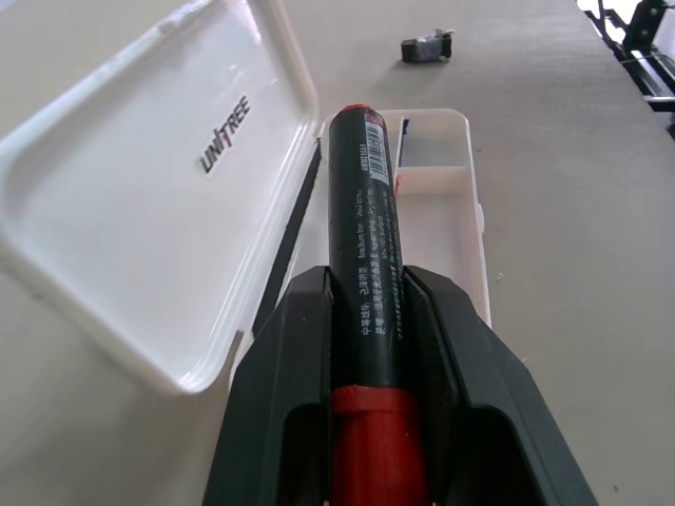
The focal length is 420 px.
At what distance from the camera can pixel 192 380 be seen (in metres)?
0.142

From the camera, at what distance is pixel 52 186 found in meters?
0.100

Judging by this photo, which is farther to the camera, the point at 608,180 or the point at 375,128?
the point at 608,180

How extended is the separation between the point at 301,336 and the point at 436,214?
0.149 meters

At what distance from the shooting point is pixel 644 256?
6.79 inches

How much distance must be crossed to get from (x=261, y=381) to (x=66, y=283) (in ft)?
0.235

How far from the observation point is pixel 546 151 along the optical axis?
0.228 metres

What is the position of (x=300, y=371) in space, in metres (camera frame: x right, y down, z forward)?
(-0.005, 0.017, 0.061)

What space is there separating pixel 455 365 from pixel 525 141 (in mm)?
214

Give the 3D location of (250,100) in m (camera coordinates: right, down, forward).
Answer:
(-0.039, -0.071, 0.192)

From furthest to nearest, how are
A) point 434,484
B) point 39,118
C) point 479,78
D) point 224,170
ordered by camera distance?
1. point 479,78
2. point 224,170
3. point 39,118
4. point 434,484

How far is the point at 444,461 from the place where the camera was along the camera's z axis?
0.061m

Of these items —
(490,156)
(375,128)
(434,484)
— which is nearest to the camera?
(434,484)

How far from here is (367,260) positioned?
9.0 cm

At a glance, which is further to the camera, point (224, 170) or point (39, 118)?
point (224, 170)

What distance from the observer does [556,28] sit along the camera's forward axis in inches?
13.83

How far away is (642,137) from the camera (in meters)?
0.227

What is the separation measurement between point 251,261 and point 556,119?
0.204 m

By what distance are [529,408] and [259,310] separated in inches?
5.31

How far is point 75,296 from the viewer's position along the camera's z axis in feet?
0.344

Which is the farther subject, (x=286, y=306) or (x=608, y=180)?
(x=608, y=180)

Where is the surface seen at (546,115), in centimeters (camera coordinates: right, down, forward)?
(13.1, -8.7, 25.5)

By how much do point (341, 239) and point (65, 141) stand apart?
0.073m
